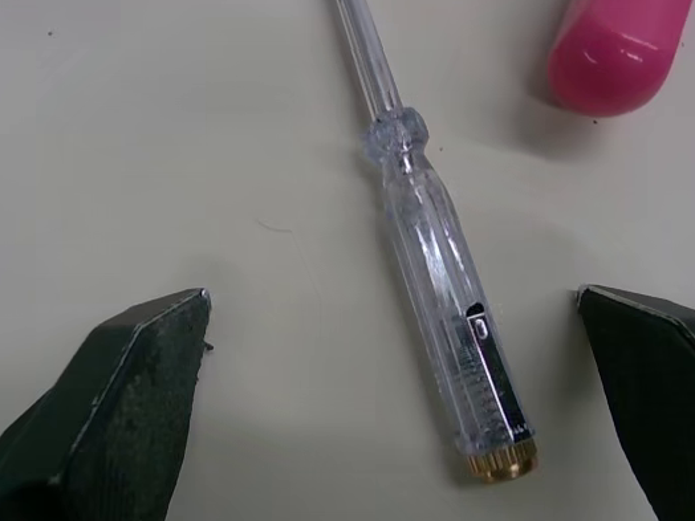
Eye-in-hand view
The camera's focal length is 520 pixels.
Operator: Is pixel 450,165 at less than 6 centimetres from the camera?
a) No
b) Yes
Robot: a) No
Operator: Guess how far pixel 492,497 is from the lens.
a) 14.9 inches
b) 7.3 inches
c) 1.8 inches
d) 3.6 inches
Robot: d) 3.6 inches
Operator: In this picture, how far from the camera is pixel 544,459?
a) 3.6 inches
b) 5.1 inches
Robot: a) 3.6 inches
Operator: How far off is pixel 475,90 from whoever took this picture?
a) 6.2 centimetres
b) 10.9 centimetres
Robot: b) 10.9 centimetres
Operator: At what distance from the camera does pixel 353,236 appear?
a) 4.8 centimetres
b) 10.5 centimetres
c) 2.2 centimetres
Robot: b) 10.5 centimetres
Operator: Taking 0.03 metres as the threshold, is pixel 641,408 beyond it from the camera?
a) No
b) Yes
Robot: b) Yes
